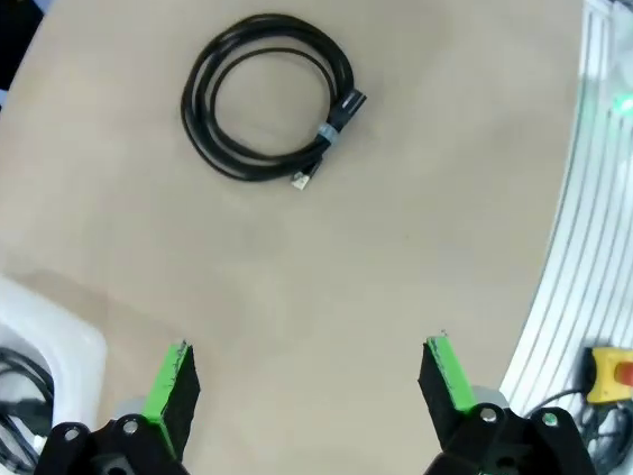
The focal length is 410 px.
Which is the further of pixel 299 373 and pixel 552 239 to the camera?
pixel 552 239

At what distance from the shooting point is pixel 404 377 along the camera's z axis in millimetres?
355

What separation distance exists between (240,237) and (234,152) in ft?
0.25

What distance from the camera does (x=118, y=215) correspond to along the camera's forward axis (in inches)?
13.65

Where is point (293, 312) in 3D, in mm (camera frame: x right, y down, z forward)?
(-20, 66, 352)

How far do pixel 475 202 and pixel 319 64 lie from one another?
0.631ft

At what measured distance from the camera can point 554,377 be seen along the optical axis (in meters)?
0.51

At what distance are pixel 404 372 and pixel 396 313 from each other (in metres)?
0.06

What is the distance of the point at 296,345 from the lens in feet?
1.15

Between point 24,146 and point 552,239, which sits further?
point 552,239

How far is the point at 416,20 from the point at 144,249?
1.126 ft

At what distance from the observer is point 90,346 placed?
0.33 m

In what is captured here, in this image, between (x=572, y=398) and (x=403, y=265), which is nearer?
(x=403, y=265)

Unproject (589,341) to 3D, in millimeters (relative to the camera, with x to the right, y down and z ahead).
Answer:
(420, 160, 511)

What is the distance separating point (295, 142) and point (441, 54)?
0.558 feet

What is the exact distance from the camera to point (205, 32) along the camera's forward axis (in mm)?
350

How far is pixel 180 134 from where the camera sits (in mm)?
349

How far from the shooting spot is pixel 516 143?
0.36m

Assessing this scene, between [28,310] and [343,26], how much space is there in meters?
0.38

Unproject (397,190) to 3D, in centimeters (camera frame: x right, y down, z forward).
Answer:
(7.2, -4.2, 35.5)

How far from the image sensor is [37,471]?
6.9 cm
